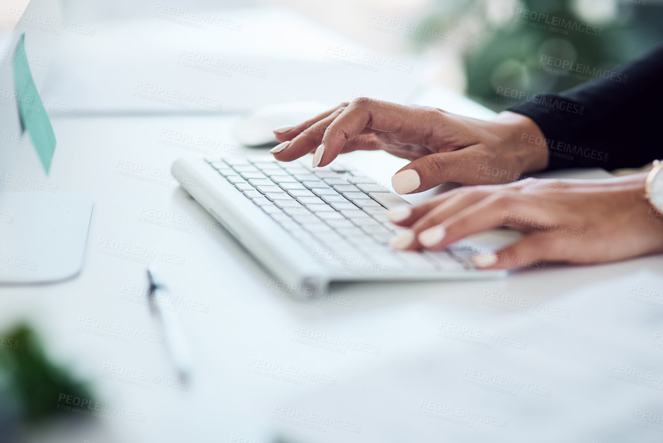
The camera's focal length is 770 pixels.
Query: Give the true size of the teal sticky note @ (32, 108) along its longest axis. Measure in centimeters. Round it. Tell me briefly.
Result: Approximately 8 centimetres.
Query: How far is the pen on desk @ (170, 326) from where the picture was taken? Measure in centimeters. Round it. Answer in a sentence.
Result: The camera is 37 centimetres from the pen on desk @ (170, 326).
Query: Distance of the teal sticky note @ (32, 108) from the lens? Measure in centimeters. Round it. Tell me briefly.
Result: Depth: 44 centimetres.
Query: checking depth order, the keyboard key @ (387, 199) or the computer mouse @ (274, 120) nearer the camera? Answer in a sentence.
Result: The keyboard key is nearer the lens.
